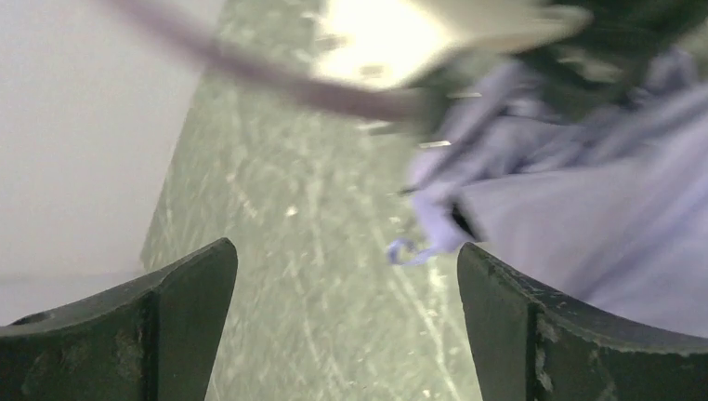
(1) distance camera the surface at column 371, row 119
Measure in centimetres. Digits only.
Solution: 12.6
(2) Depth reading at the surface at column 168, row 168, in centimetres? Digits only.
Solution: 63.5
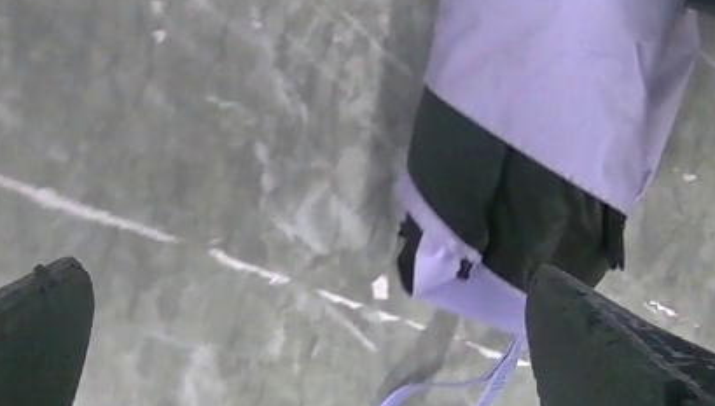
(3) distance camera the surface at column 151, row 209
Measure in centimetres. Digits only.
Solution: 27.6
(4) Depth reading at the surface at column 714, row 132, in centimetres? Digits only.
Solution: 27.4
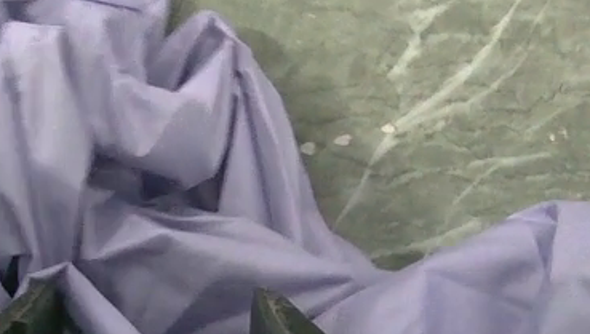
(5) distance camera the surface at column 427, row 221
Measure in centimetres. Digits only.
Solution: 19.6
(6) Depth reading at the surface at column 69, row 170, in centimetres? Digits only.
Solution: 13.6
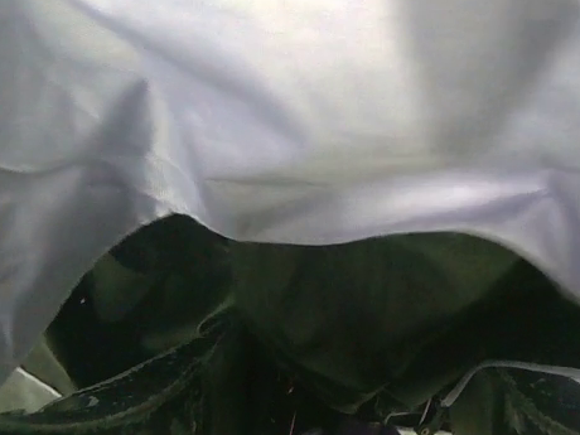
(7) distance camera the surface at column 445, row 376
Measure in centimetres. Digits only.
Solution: 11.4
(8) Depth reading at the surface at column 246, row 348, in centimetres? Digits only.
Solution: 11.7
